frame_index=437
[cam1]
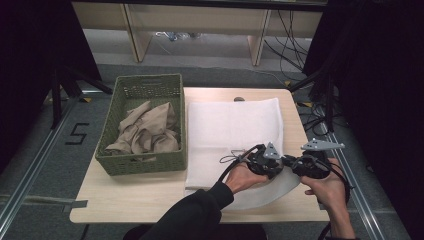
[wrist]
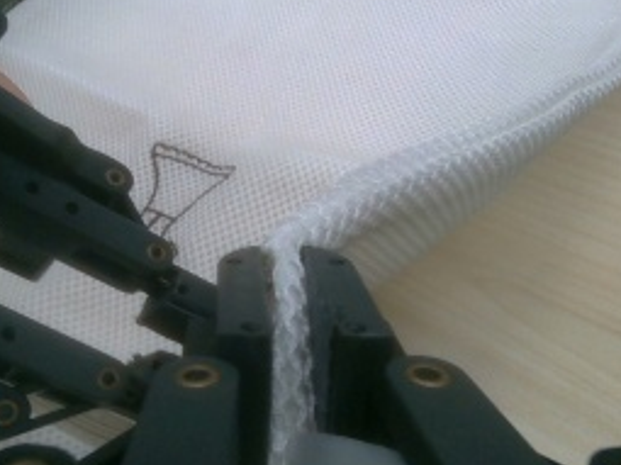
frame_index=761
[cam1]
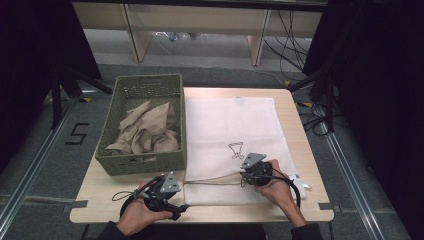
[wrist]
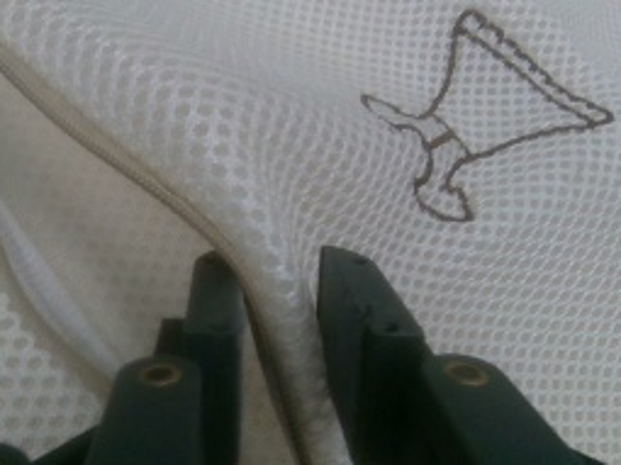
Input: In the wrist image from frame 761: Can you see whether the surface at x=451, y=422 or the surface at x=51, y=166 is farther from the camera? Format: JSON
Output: {"result": "surface at x=51, y=166"}
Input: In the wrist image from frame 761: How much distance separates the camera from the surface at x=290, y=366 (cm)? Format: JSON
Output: {"result_cm": 9.6}
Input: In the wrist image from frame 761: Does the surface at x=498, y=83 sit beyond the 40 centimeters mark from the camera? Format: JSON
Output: {"result": false}
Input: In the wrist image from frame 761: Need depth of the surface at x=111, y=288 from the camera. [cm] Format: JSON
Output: {"result_cm": 10.8}
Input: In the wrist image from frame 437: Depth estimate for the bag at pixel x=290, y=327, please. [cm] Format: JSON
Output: {"result_cm": 9.0}
